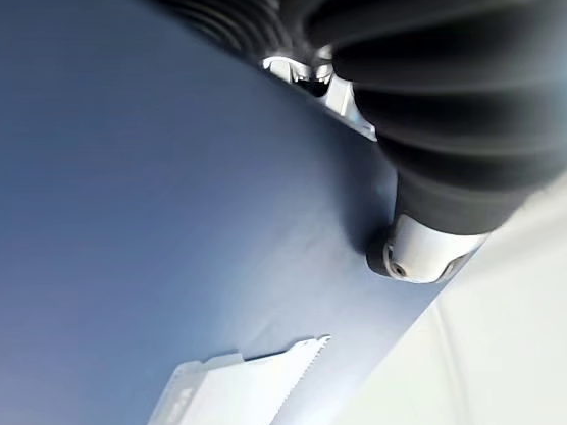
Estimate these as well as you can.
Prompt: depth of the spot at pixel (100, 218)
Report lengths in m.
Response: Approximately 0.060 metres

Prompt: Answer this for the image: the spot at pixel (409, 318) closer to the camera than the spot at pixel (338, 61)?
Response: No

Prompt: What's the range from the camera to the spot at pixel (110, 126)? Report lengths in m.
Response: Approximately 0.053 metres

